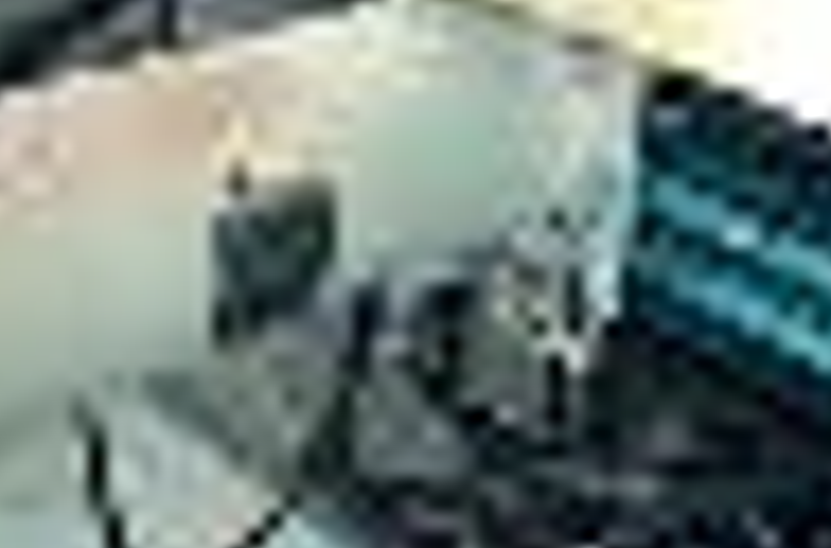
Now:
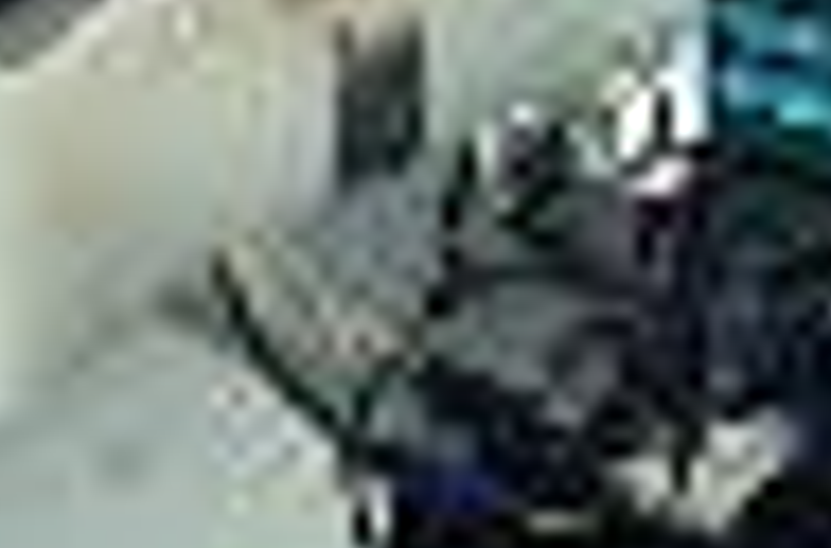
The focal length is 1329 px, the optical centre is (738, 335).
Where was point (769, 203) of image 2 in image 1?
[680, 393]
